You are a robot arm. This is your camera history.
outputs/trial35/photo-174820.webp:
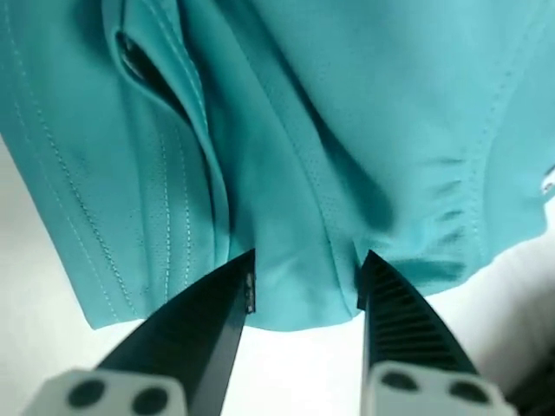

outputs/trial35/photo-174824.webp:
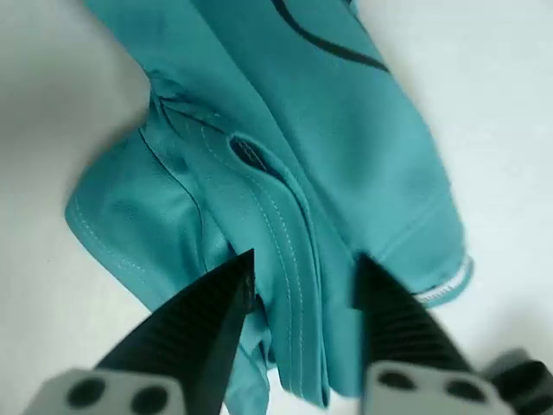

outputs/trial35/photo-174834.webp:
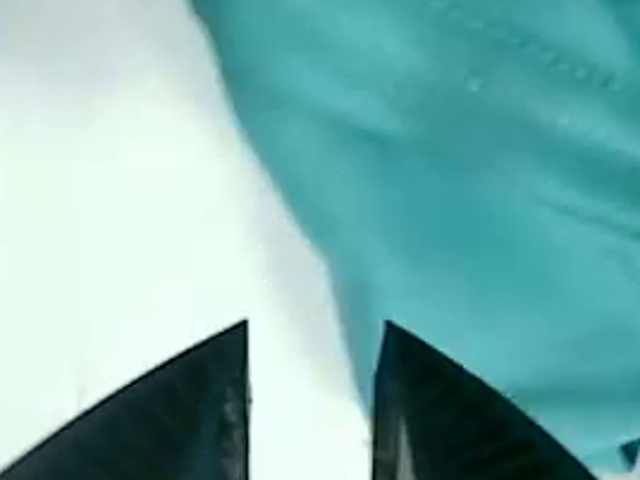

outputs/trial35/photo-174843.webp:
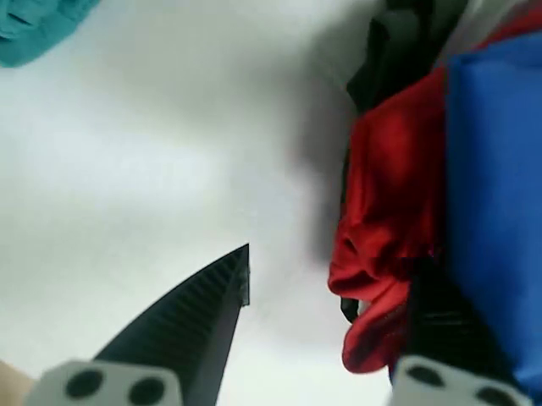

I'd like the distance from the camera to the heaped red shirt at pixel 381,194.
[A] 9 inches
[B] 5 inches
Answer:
B
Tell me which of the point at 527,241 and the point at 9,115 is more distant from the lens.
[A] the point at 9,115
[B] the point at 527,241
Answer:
A
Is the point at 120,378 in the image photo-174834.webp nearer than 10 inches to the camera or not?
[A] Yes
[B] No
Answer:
A
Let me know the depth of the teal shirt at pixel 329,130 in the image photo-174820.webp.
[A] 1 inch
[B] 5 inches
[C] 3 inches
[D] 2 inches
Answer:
B
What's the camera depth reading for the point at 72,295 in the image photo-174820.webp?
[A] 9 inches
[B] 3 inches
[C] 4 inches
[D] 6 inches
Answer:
D
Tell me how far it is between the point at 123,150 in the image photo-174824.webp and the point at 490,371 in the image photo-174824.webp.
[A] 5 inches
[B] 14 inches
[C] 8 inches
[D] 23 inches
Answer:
C
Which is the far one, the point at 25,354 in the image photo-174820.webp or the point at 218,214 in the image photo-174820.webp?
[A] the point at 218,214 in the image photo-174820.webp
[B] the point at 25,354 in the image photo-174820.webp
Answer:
B
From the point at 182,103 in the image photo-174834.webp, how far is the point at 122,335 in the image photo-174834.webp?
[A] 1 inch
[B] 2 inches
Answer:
B
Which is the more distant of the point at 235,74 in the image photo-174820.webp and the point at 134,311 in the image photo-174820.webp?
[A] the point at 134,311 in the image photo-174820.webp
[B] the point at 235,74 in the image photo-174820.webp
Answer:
A
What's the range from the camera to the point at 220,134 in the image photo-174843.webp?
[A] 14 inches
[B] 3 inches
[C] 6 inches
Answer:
C
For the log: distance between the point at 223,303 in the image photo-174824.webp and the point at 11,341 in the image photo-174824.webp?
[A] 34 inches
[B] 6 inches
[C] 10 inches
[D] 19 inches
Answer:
B
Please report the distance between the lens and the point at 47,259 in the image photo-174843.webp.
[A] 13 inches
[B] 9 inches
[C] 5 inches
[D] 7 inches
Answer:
D
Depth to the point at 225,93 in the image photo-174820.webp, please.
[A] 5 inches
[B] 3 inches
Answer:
A
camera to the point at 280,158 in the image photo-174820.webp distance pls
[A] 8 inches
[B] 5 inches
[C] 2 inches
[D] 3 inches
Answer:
B
